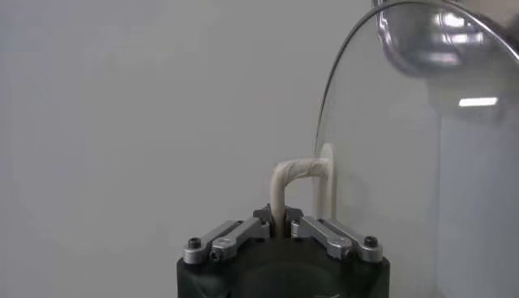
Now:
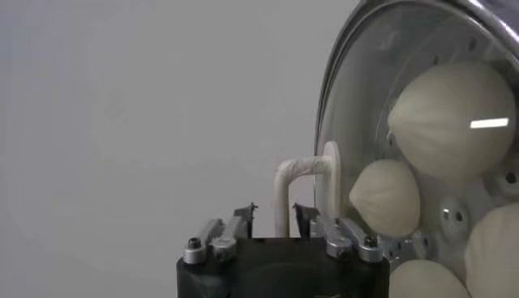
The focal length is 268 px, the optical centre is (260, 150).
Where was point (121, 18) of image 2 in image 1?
out of view
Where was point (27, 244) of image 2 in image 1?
[83, 108]
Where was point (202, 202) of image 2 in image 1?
[244, 69]
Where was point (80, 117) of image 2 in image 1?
out of view
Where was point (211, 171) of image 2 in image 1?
[252, 37]
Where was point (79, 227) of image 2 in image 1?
[129, 91]
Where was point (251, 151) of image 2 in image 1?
[293, 15]
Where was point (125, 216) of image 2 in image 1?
[170, 82]
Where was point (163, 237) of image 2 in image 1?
[206, 104]
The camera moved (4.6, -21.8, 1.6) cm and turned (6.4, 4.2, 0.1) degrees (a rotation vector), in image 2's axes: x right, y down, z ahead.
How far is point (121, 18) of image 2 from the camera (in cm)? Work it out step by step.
In image 1: out of view, so can't triangulate
Depth: about 49.3 cm
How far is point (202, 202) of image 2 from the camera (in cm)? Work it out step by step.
In image 1: (244, 69)
Lens distortion: small
Without the rotation = (244, 69) rotated by (-6.4, -4.2, -0.1) degrees = (225, 100)
Parallax in y = 100 - 202 = -102 px
Pixels from centre = 100 - 150 = -50 px
Depth = (focal length * move down - pixels from centre * move ahead) / parallax = (268 * (-21.8) - (-50) * 1.6) / (-102) = (-5842.4 - (-80)) / (-102) = -5762.4 / (-102) = 56.5 cm
